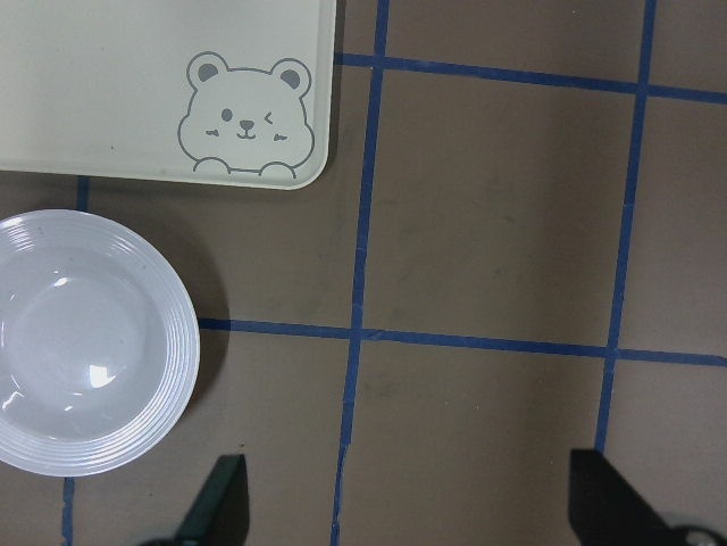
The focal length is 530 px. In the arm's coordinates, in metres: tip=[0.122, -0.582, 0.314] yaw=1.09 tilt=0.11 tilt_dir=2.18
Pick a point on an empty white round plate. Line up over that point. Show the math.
Empty white round plate: at (78, 341)
Going straight down, the gripper lands at: (363, 331)
Gap right in the picture: about -0.249 m
Gap up in the picture: about -0.002 m
Picture right, in the arm's axes = (cos(yaw), sin(yaw)) = (cos(1.09), sin(1.09)) = (0.462, 0.887)
Picture up, in the arm's axes = (-sin(yaw), cos(yaw)) = (-0.887, 0.462)
Move = gap right * picture right + gap up * picture up = -0.249 * (0.462, 0.887) + (-0.002) * (-0.887, 0.462) = (-0.113, -0.222) m
Target = tip + move = (0.122, -0.582) + (-0.113, -0.222) = (0.009, -0.804) m
Length of the move = sqrt((-0.113)^2 + (-0.222)^2) = 0.249 m
Lined up already (within 0.02 m)? 0.249 >= 0.02, so no
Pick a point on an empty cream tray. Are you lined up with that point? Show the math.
Empty cream tray: at (115, 79)
Going straight down, the gripper lands at: (363, 331)
Gap right in the picture: about -0.207 m
Gap up in the picture: about 0.221 m
Picture right, in the arm's axes = (cos(yaw), sin(yaw)) = (cos(1.09), sin(1.09)) = (0.462, 0.887)
Picture up, in the arm's axes = (-sin(yaw), cos(yaw)) = (-0.887, 0.462)
Move = gap right * picture right + gap up * picture up = -0.207 * (0.462, 0.887) + 0.221 * (-0.887, 0.462) = (-0.292, -0.082) m
Target = tip + move = (0.122, -0.582) + (-0.292, -0.082) = (-0.170, -0.664) m
Length of the move = sqrt((-0.292)^2 + (-0.082)^2) = 0.303 m
Lined up (within 0.02 m)? 0.303 >= 0.02, so no
